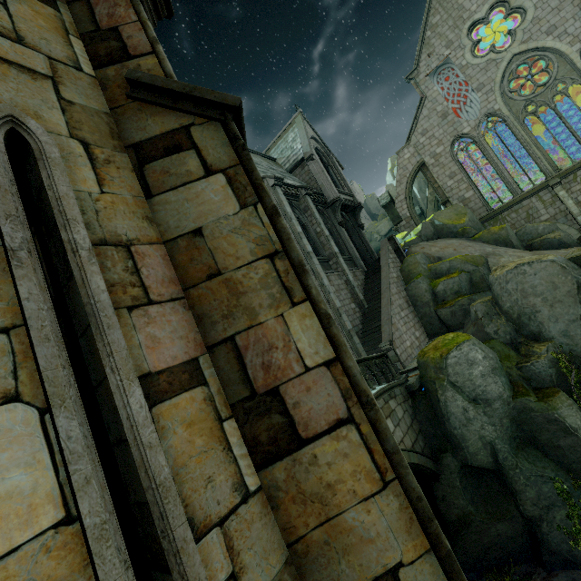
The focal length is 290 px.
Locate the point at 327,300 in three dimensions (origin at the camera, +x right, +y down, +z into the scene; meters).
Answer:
(1.94, 0.50, 15.33)

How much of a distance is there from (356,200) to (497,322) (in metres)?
16.1

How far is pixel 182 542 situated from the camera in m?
1.43

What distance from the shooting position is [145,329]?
188 centimetres

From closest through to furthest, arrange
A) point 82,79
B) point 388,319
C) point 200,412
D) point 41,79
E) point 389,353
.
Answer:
point 200,412, point 41,79, point 82,79, point 389,353, point 388,319

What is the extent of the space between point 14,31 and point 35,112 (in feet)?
2.76

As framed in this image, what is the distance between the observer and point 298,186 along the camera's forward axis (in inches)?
767

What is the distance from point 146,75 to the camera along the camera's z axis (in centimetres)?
255

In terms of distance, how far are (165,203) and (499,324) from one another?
13.4 metres

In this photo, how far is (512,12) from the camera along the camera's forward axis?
70.5 feet

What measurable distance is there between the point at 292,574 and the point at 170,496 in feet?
3.25

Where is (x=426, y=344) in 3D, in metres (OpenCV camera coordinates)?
(7.58, 3.02, 16.22)

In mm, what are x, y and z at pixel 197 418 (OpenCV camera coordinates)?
(-589, 807, 1839)

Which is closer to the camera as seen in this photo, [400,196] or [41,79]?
[41,79]

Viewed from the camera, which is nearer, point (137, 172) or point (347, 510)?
point (347, 510)

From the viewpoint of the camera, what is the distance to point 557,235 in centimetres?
1816

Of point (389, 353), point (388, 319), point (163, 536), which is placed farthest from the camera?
point (388, 319)

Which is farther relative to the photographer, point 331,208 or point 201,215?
point 331,208

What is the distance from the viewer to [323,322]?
217cm

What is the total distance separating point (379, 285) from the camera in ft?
61.8

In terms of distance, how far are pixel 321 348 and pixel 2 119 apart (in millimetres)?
2548

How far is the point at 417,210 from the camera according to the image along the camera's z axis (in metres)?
37.7

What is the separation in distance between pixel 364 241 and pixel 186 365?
24.2 meters
